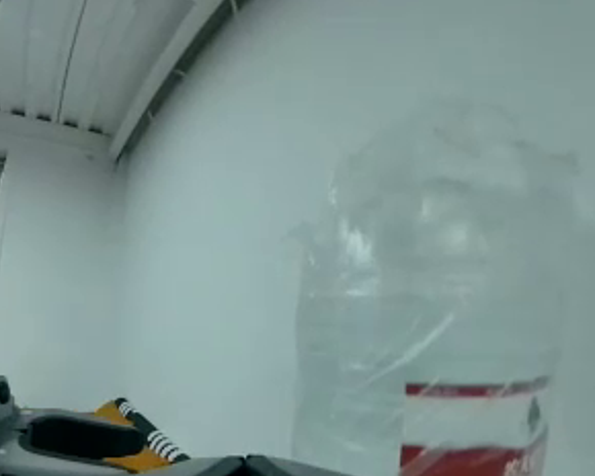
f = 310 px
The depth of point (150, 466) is 0.93 m.
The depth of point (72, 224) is 2.29 m.
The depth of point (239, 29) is 1.43 m.
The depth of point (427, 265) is 0.21 m.
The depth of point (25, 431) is 0.15 m.
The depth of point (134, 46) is 1.76 m.
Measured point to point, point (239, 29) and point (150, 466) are 2.02 m apart.
